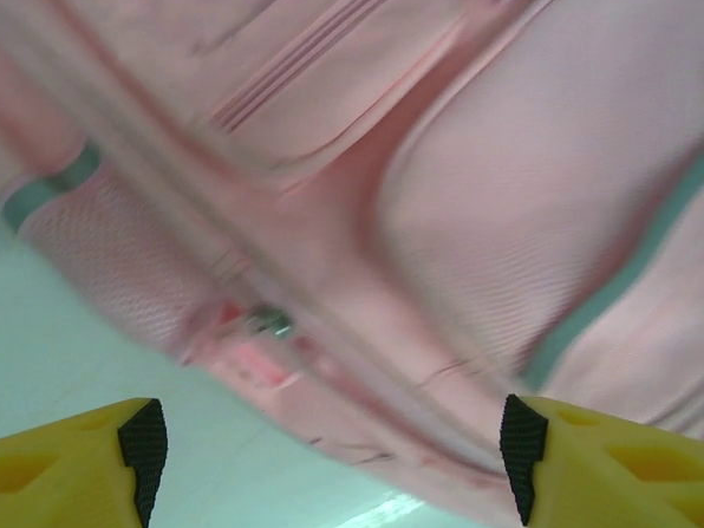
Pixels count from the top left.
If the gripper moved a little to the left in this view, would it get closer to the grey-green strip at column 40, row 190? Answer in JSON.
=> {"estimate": "yes"}
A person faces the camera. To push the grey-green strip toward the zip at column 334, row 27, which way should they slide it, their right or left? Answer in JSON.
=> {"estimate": "left"}
